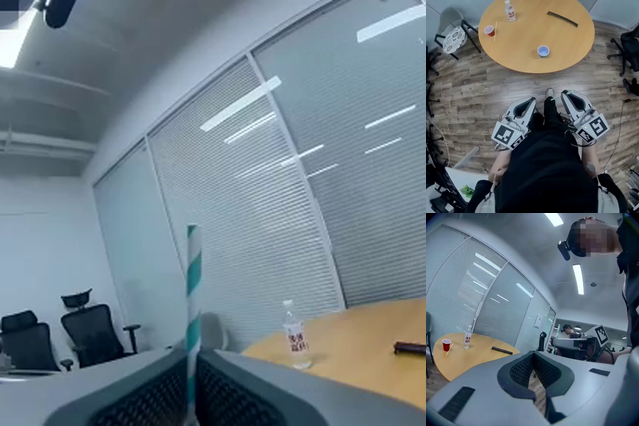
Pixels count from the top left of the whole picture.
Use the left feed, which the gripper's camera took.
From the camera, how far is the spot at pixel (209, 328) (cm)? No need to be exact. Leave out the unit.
152
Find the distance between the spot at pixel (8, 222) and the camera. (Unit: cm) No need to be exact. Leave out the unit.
198
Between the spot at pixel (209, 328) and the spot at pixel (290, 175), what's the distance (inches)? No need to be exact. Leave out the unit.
45
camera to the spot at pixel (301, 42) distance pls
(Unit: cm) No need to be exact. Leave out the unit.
127
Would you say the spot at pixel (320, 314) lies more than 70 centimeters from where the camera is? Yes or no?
Yes
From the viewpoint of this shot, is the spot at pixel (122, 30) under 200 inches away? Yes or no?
Yes
